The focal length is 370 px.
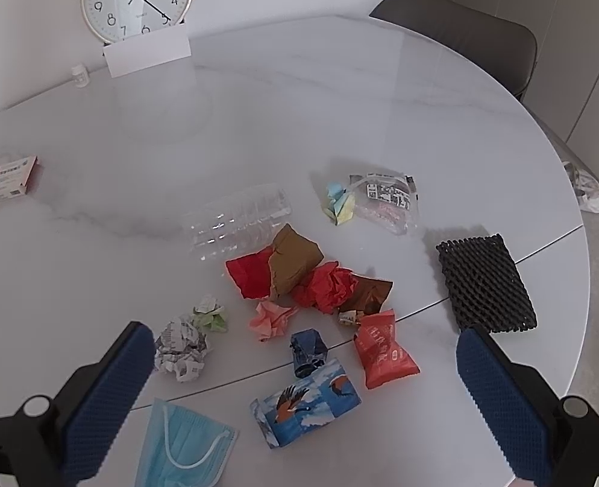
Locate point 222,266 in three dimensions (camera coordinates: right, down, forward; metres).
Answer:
(-0.091, 0.027, 0.430)

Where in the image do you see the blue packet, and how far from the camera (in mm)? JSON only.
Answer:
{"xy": [307, 404], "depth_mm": 315}

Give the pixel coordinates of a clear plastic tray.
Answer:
[242,222]

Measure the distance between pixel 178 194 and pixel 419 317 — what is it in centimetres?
35.3

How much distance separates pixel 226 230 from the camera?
0.459m

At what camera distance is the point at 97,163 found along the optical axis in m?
0.543

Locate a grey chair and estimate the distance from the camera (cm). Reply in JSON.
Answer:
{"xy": [462, 35], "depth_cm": 77.8}

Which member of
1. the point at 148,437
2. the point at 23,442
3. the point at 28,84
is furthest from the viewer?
the point at 28,84

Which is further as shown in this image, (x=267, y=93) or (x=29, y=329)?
(x=267, y=93)

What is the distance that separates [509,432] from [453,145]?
1.824 feet

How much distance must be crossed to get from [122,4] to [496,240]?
2.776 ft

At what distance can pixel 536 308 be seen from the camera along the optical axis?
0.386 metres

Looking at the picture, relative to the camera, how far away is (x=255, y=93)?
0.635m

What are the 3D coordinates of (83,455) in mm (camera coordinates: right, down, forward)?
(-50, 49, 65)

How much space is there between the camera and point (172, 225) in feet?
1.527

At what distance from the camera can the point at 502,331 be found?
1.195 feet

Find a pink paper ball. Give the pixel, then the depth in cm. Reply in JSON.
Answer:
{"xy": [272, 319], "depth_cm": 37.6}

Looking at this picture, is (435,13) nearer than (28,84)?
No

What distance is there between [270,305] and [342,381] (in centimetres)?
11.3

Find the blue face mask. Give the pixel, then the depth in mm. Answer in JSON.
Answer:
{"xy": [179, 482], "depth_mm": 289}

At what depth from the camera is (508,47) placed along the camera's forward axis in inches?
28.30

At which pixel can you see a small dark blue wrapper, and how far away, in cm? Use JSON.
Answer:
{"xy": [308, 349], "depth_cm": 34.1}

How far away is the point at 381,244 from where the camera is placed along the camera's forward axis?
0.445 metres
